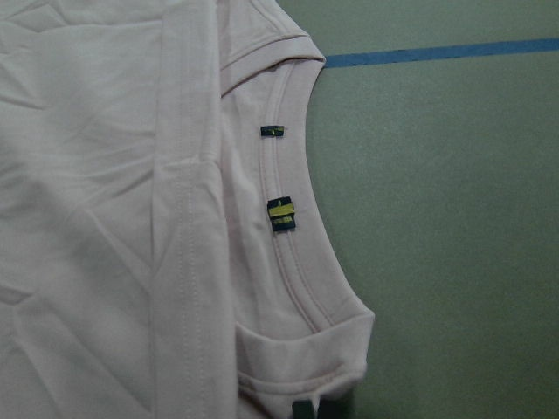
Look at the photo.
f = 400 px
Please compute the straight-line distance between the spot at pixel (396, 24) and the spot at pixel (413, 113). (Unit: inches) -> 2.9in
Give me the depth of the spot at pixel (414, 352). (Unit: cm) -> 16.4cm
